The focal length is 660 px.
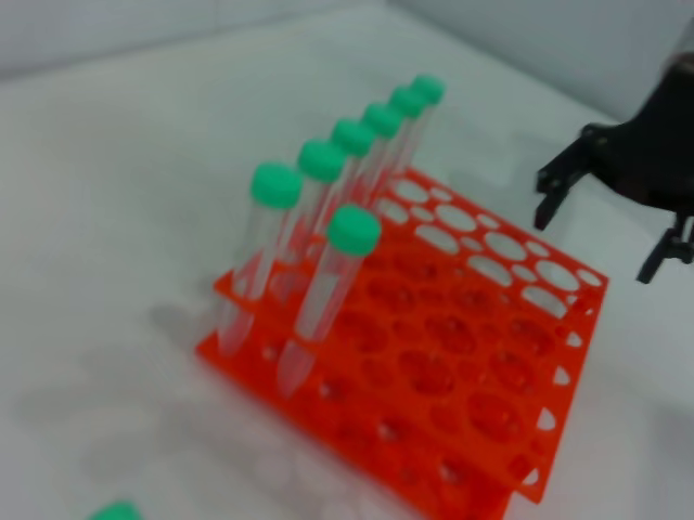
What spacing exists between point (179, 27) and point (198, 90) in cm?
8.9

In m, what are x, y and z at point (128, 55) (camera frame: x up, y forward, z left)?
(0.169, 0.541, 0.171)

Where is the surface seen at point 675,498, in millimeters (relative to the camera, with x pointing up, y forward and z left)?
(-132, 372, -187)

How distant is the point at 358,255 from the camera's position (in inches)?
10.19

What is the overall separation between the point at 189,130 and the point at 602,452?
34.8 cm

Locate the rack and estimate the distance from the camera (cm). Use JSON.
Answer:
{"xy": [510, 477], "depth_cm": 27.4}

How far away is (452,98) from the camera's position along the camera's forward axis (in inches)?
28.31

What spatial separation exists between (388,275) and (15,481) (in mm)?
193

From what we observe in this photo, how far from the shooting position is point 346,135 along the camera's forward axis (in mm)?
319

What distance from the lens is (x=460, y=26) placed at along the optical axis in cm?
88.2

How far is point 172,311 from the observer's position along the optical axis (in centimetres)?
34.5

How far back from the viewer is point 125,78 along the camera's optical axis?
1.676 ft

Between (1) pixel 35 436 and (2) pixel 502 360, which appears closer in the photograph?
(1) pixel 35 436

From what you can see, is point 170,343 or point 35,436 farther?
point 170,343

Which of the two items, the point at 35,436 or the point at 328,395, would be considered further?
the point at 328,395

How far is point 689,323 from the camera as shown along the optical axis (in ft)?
1.73

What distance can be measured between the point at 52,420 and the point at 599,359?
1.114ft

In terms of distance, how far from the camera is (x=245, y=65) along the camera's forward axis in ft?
1.99
